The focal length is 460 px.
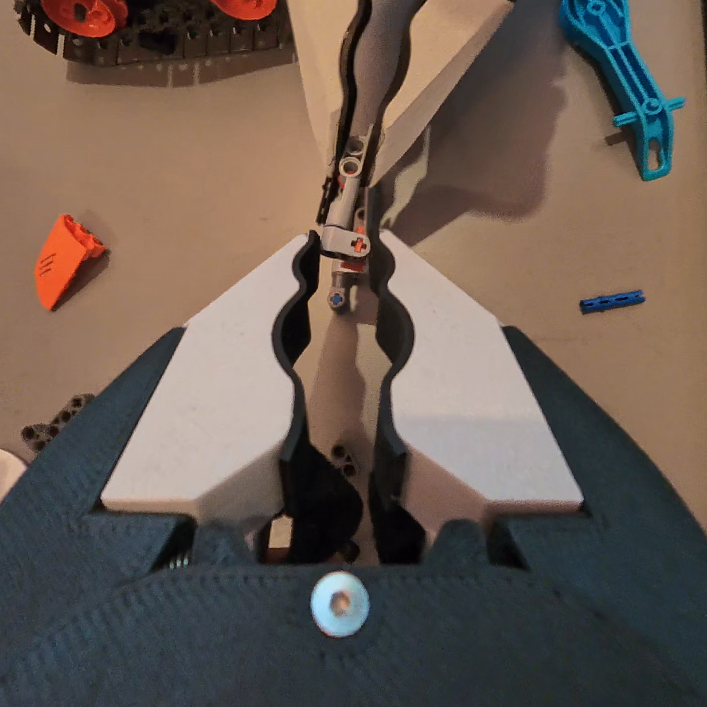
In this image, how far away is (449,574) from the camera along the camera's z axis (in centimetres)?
5.6

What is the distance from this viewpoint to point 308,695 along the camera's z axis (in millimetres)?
49

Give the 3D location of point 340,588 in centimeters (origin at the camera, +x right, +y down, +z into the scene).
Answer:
(-0.2, 2.5, 5.6)

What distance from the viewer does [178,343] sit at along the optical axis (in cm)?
9.0

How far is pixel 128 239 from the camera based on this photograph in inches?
8.35

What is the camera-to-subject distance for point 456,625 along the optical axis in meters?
0.05

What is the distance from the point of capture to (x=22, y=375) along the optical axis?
8.48 inches

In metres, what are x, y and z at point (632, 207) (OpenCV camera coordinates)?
(0.118, -0.065, 0.191)

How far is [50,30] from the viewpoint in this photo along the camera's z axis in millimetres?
201

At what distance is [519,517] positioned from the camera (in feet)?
0.22

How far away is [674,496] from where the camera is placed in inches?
2.70

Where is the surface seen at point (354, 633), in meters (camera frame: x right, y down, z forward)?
(0.000, 0.028, 0.053)
